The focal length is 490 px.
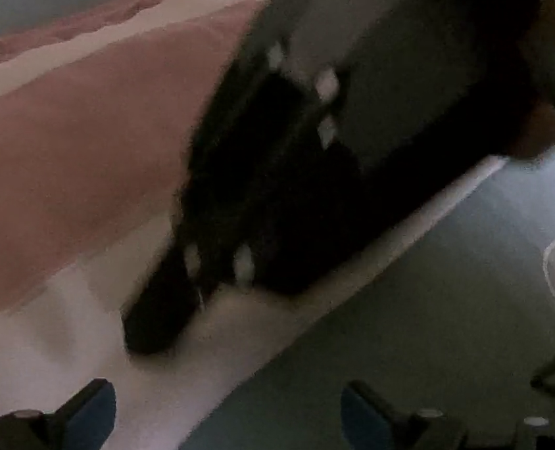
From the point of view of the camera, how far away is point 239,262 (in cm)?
11.7

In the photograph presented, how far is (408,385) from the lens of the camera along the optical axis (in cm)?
21.4

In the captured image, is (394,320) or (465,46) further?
(394,320)

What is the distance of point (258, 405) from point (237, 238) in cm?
10.3

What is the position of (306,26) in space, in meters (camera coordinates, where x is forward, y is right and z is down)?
(0.124, 0.008, -0.053)

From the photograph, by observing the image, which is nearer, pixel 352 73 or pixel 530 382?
pixel 352 73

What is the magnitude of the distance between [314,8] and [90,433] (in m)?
0.126

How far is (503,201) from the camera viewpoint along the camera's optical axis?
0.308 m

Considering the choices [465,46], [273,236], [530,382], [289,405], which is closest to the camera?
[465,46]

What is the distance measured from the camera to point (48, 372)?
17.3cm

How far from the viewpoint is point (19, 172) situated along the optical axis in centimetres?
20.3

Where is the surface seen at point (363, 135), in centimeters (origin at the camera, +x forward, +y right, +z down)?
(9.9, 1.8, -1.9)

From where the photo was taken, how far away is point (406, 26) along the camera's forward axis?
0.095 m

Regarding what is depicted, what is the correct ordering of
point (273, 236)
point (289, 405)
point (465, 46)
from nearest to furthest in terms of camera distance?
point (465, 46) → point (273, 236) → point (289, 405)

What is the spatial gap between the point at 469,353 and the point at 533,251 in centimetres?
10.1

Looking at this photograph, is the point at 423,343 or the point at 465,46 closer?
the point at 465,46

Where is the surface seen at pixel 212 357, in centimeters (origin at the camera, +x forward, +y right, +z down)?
(19.7, -2.7, 5.5)

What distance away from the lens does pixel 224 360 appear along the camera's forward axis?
0.650 ft

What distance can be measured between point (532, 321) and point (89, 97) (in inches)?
10.74

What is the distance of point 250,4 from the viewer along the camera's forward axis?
0.331 meters

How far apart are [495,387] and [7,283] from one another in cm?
23.6

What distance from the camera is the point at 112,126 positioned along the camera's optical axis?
0.230m

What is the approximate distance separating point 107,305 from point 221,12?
0.220 metres
